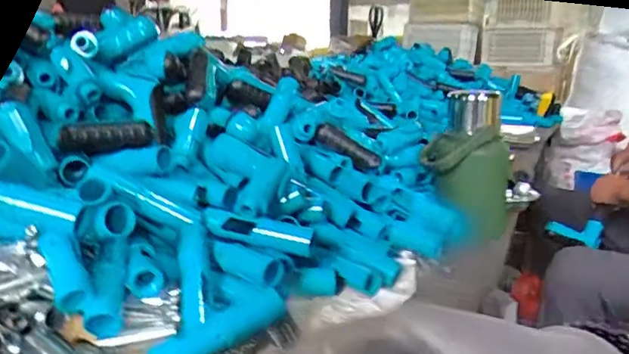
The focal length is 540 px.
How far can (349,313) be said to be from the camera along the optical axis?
1.797 feet

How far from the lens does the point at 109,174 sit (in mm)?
553

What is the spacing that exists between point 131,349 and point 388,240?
32.7cm

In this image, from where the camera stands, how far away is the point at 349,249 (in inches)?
24.07

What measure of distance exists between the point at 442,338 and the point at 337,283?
0.374 metres

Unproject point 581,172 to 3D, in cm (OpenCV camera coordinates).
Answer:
(90.1, -1.4, 180.5)

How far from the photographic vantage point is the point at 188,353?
1.442 feet

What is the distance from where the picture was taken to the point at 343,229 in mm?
637

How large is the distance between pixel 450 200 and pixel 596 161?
1296mm

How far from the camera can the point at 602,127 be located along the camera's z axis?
73.67 inches

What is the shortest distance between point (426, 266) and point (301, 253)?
184mm

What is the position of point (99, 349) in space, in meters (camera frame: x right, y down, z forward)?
(-0.182, 0.146, 0.452)

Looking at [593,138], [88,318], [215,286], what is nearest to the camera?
[88,318]

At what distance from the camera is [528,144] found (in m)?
1.401

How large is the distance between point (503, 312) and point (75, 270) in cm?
121.8

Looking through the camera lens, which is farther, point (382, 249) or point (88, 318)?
point (382, 249)

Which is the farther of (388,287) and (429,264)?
(429,264)

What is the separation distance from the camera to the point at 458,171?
28.93 inches

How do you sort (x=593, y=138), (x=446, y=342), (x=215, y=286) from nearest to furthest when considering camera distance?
1. (x=446, y=342)
2. (x=215, y=286)
3. (x=593, y=138)

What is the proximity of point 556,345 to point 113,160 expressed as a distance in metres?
0.465

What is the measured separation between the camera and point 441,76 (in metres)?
1.516

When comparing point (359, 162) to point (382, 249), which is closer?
point (382, 249)

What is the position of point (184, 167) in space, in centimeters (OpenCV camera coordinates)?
(-15.5, -1.1, 64.1)
